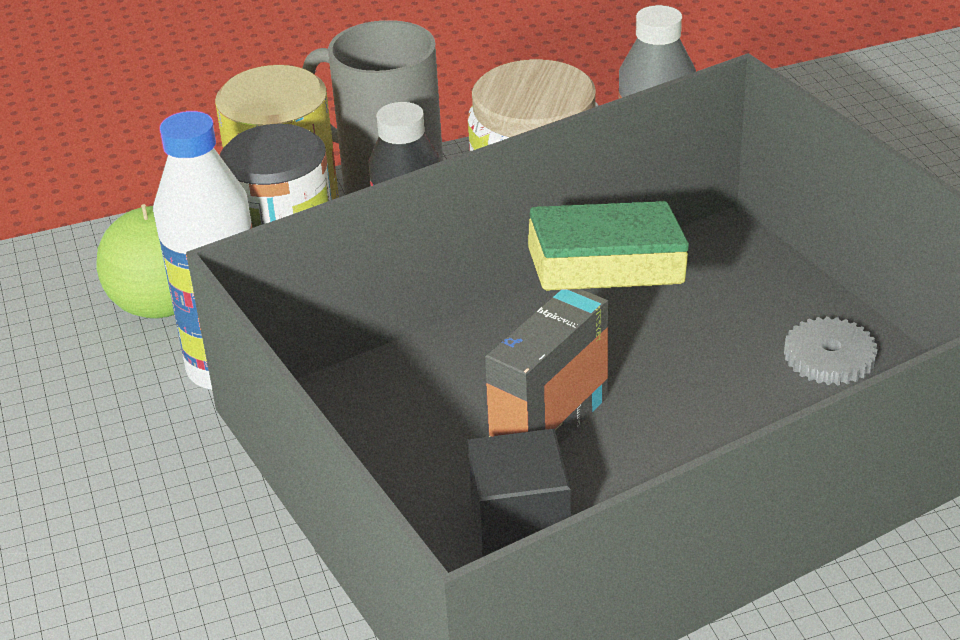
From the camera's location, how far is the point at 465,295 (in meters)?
1.056

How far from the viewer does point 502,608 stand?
754 mm

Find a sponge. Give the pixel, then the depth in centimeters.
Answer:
(607,245), 94.0 centimeters

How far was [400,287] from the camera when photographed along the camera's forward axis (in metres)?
1.023

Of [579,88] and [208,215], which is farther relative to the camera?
[579,88]

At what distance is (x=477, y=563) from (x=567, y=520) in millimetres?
48

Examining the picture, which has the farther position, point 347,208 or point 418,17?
point 418,17

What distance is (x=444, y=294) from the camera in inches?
41.16

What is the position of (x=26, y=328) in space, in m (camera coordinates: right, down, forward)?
(-0.299, 0.006, 1.076)

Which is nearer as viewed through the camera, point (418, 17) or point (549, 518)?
point (549, 518)

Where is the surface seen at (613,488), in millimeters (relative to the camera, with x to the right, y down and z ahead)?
(76, 96, 931)

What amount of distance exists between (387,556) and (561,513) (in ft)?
0.412

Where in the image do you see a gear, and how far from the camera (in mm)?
[824, 362], 995 mm

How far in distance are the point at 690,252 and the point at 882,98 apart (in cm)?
25.7

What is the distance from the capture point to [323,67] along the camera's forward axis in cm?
263.2

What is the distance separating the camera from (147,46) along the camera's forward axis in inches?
106.80

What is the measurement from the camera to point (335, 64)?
1.110m

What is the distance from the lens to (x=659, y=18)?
108.3cm

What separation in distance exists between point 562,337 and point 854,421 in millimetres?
176
